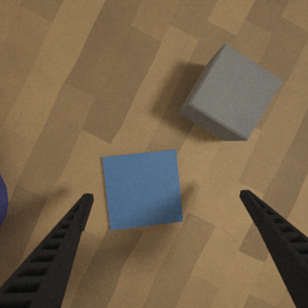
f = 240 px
* **pixel 178,12 z-depth:** 18.1 centimetres
* **pixel 144,221–the block at 230,95 distance:** 10.9 centimetres
* **the tile at 143,189 distance from viewpoint:** 18.1 centimetres
* **estimated 3D distance, the tile at 143,189 to pixel 202,127:** 6.6 centimetres
* **line length pixel 198,37 to pixel 178,12:** 2.5 centimetres
